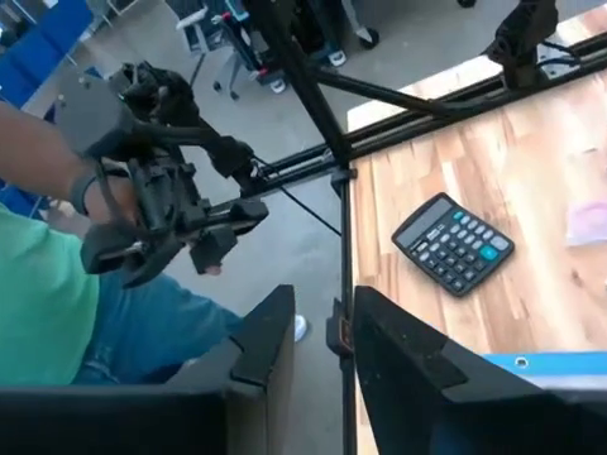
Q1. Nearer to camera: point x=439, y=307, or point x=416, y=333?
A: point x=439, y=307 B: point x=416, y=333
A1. B

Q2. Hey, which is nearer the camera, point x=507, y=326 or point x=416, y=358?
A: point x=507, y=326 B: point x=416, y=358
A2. B

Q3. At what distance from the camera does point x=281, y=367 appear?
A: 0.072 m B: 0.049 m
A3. A

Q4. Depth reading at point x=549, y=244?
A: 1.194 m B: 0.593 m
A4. B

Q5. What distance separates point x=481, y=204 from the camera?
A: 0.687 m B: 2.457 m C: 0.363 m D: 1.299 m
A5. A

